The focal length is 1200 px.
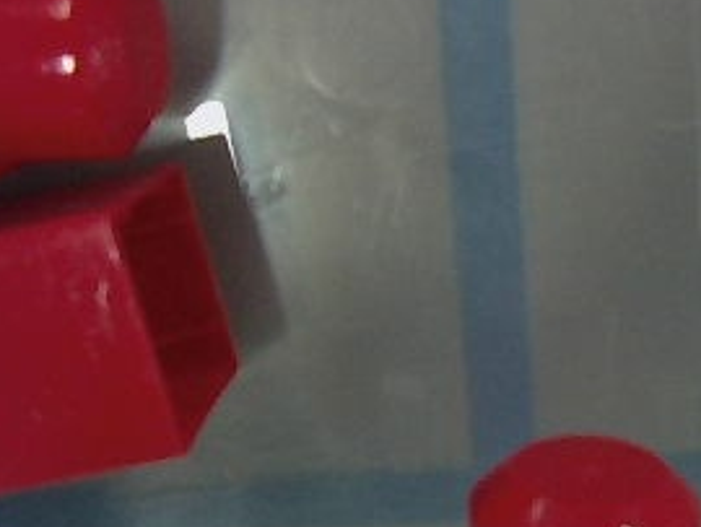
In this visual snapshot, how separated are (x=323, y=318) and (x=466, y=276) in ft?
0.07

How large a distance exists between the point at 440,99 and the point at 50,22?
0.05 m

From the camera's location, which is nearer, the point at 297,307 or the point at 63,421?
the point at 63,421

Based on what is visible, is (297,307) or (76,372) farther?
(297,307)

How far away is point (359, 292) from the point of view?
0.18m

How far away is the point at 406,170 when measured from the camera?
0.570 ft

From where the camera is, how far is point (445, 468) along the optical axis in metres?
0.18

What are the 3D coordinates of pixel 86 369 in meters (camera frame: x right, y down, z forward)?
(-0.030, 0.013, 0.144)

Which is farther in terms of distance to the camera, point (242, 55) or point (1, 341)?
point (242, 55)

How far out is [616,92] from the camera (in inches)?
6.63

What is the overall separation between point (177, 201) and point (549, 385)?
6.1 centimetres

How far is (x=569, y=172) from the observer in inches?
6.75

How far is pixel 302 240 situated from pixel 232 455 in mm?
36

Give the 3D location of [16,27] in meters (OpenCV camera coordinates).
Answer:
(-0.037, -0.026, 0.142)

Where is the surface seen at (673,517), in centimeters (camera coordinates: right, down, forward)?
(3.5, 2.8, 12.8)

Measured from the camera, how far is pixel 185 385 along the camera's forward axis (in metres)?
0.15

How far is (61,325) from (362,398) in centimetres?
5.4

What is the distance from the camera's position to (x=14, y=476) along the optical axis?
0.15m

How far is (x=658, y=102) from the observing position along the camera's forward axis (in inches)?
6.62

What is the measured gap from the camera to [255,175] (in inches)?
6.92

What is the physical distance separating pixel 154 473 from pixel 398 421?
3.9cm
